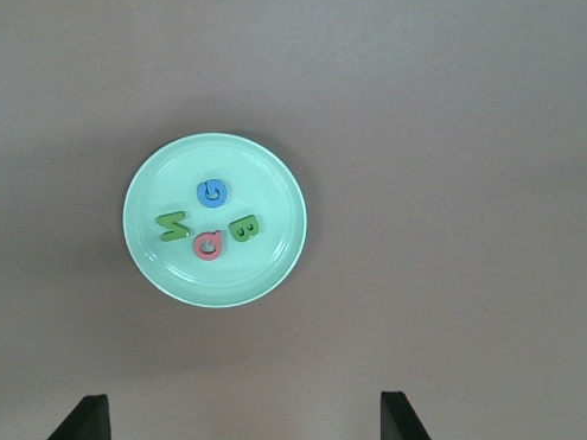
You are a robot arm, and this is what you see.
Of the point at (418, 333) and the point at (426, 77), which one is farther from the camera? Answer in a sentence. Of the point at (426, 77) and the point at (418, 333), the one farther from the camera is the point at (418, 333).
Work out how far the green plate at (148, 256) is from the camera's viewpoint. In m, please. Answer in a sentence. The distance between the lens and the green plate at (148, 256) is 0.512 metres.
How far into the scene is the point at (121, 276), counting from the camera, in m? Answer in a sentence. Looking through the camera, the point at (121, 276) is about 0.533 metres away.
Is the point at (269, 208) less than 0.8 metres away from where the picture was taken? yep
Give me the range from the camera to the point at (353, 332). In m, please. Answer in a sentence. The point at (353, 332) is at a depth of 0.582 metres.
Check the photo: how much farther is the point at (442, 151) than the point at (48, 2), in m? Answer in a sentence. Relative to the point at (48, 2), the point at (442, 151) is further back by 0.079 metres.
